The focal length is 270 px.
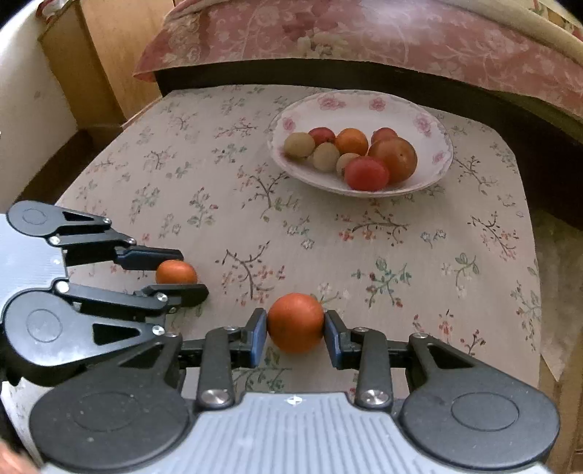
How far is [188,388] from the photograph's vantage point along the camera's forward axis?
6.07 inches

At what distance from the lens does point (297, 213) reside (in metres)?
0.232

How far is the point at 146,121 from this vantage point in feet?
1.234

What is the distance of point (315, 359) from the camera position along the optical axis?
167mm

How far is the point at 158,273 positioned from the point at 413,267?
0.619ft

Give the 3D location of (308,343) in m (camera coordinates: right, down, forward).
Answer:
(0.008, 0.046, 0.135)

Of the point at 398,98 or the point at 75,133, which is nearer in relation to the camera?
the point at 398,98

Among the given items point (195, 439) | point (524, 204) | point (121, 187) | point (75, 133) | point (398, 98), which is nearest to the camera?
point (195, 439)

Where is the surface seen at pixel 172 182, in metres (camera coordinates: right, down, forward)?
(-0.135, -0.079, 0.277)

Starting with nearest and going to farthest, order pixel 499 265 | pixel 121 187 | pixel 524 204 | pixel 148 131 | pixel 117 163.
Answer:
pixel 499 265 → pixel 524 204 → pixel 121 187 → pixel 117 163 → pixel 148 131

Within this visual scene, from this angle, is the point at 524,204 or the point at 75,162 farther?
the point at 75,162

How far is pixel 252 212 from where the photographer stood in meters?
0.240

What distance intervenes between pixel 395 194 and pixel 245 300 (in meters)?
0.135

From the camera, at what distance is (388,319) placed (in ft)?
0.568

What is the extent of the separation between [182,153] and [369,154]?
0.227 meters

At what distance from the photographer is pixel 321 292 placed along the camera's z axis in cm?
19.1

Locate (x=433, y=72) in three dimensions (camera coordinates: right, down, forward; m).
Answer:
(0.181, -0.233, 0.258)

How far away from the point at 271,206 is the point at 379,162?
0.101 m

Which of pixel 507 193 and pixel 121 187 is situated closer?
pixel 507 193

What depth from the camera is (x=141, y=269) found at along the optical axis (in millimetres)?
180

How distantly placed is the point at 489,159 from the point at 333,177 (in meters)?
0.197

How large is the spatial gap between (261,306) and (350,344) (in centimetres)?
10.1

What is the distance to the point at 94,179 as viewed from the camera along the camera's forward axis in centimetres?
30.8
